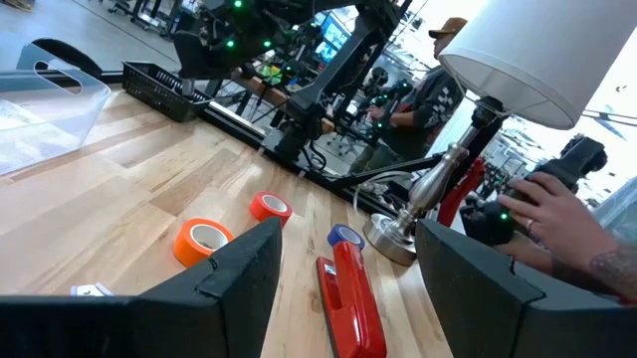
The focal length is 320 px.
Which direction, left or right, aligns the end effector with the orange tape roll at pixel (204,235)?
left
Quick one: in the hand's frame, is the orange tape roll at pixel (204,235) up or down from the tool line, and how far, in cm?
13 cm down
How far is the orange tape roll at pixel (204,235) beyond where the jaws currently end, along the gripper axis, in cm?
23 cm
